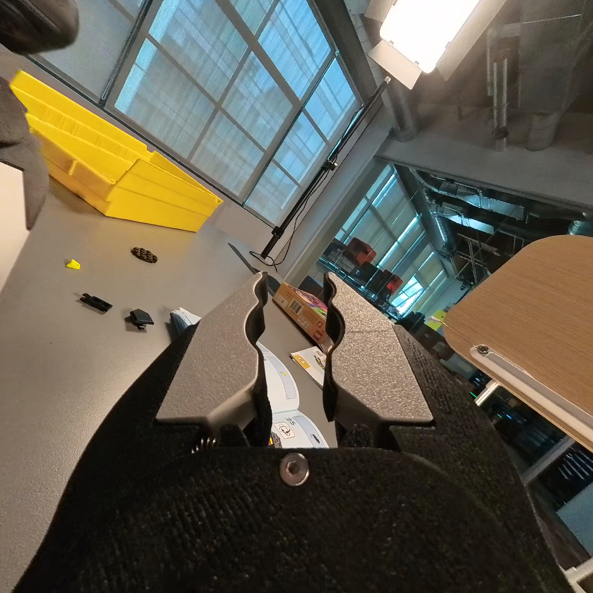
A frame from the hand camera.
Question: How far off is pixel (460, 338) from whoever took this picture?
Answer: 0.346 meters

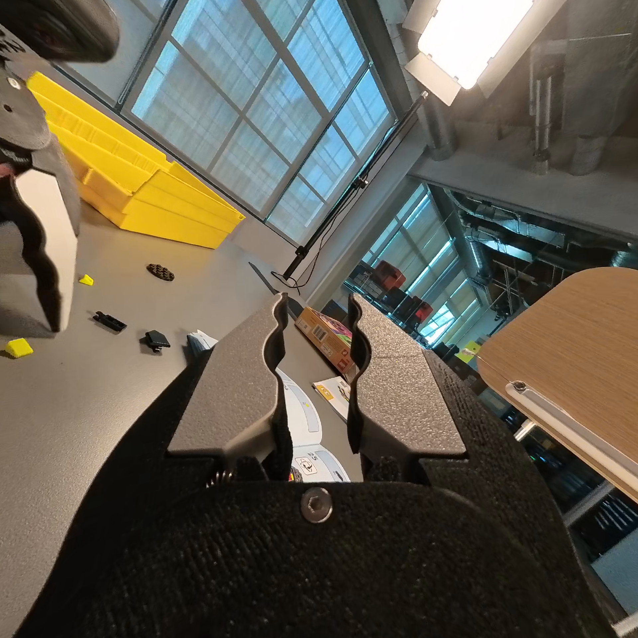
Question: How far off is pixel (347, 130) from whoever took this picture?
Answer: 3.199 meters

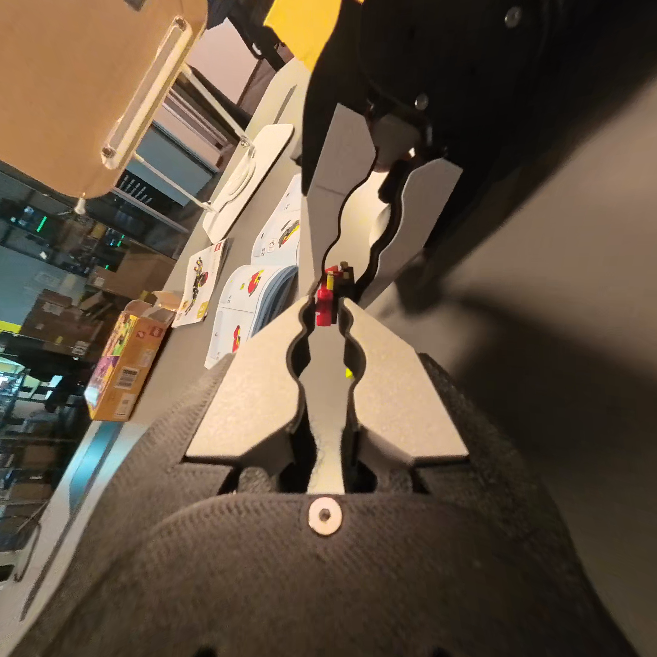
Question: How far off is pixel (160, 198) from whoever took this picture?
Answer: 4.388 meters

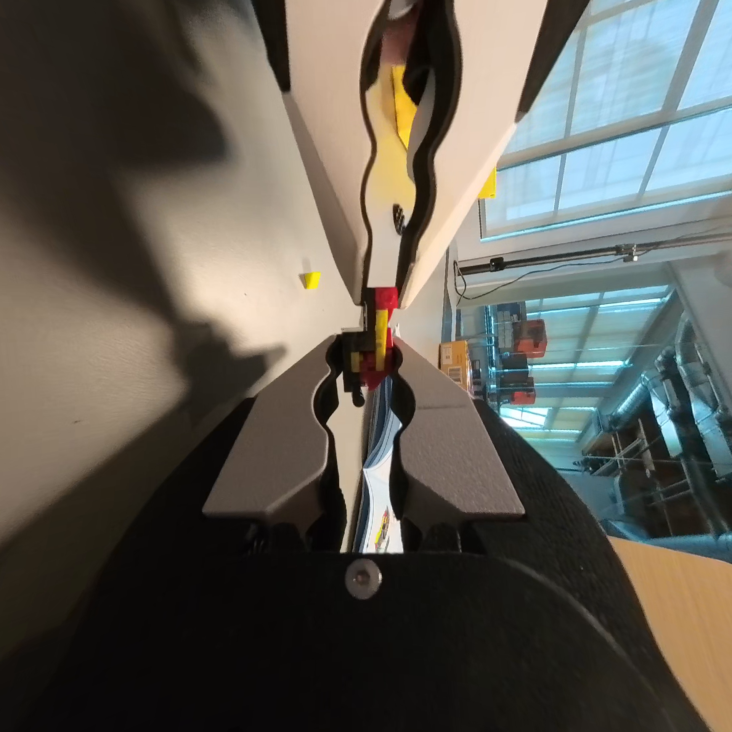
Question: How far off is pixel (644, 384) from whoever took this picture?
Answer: 4.124 meters

